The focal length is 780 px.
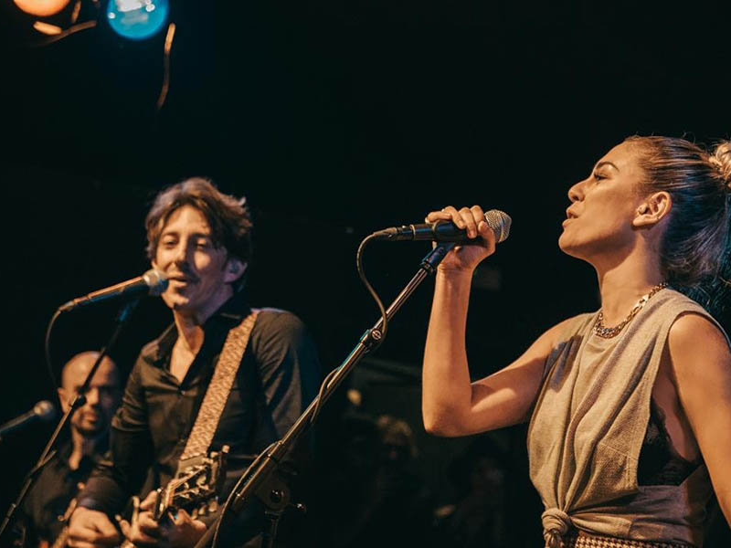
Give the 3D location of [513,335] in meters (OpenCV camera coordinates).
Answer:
(1.13, 0.47, 5.96)

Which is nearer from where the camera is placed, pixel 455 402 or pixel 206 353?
pixel 455 402

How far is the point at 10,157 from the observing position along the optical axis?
5.20m

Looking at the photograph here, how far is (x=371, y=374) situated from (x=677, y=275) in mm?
4576

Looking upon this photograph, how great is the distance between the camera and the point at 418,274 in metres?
2.02

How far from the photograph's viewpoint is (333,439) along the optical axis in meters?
6.06

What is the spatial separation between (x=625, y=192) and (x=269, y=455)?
3.98 ft

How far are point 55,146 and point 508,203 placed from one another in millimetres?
3037

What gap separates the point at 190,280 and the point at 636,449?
2.11 meters

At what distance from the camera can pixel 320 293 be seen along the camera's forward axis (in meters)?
5.86

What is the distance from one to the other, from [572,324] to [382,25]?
2.70m

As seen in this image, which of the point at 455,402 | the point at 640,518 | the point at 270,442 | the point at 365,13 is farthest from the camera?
the point at 365,13

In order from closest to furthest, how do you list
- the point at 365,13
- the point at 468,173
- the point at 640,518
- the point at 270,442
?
the point at 640,518
the point at 270,442
the point at 365,13
the point at 468,173

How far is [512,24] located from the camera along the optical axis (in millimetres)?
4249

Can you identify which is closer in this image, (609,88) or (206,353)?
(206,353)

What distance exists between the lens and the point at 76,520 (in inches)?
123

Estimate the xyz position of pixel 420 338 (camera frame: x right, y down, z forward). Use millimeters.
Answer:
(439, 511, 6207)

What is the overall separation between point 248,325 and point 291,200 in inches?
108

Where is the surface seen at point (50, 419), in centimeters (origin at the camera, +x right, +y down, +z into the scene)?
(-147, 68, 370)

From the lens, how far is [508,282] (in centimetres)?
602

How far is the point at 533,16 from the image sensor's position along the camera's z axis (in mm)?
4165

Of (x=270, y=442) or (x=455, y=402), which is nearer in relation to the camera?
(x=455, y=402)

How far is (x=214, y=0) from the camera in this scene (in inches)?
177
